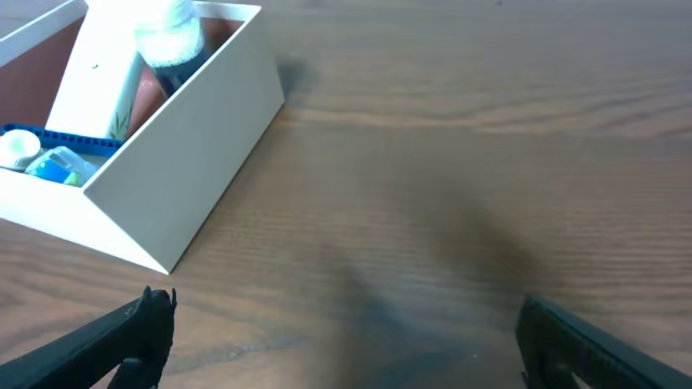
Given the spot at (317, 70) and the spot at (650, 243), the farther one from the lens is the spot at (317, 70).
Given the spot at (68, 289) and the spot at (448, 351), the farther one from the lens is the spot at (68, 289).
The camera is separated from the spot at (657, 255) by 21.5 cm.
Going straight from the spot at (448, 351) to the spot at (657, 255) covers 14.8 cm.
